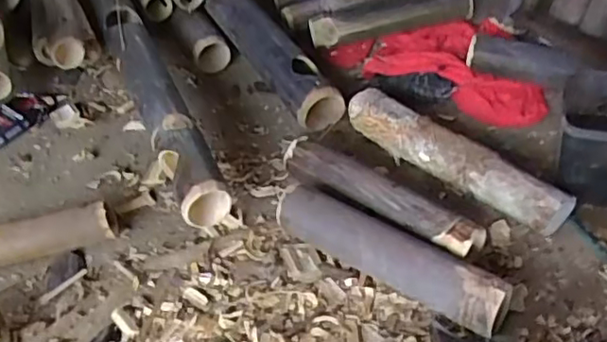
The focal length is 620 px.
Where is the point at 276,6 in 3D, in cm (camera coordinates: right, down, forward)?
(-4.9, -29.9, 112.7)

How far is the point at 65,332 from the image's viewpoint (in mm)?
667

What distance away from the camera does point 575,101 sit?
737 millimetres

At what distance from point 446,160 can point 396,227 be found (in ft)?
0.42

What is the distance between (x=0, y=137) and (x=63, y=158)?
4.52 inches

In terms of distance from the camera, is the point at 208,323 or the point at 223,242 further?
the point at 223,242

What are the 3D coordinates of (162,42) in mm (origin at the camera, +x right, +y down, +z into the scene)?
(-241, -220, 1061)

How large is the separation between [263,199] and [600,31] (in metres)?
0.53

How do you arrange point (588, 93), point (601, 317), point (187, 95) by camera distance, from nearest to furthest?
1. point (601, 317)
2. point (588, 93)
3. point (187, 95)

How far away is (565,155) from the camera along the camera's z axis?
70.3 centimetres

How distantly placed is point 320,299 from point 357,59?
47.4 centimetres

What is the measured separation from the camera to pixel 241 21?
97.7 centimetres

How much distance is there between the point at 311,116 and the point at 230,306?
0.32 m

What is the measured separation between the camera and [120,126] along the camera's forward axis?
946 millimetres

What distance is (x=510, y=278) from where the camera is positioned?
0.68 metres

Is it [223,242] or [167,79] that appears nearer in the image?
[223,242]

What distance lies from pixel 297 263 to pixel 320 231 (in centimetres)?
4.4

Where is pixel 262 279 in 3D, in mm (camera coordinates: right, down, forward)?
(-46, 122, 700)

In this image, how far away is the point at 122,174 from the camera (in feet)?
2.82

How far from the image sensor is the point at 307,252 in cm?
71.6

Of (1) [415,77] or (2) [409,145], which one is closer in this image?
(2) [409,145]

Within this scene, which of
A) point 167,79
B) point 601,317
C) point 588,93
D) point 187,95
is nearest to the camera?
point 601,317

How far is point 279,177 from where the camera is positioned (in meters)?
0.84
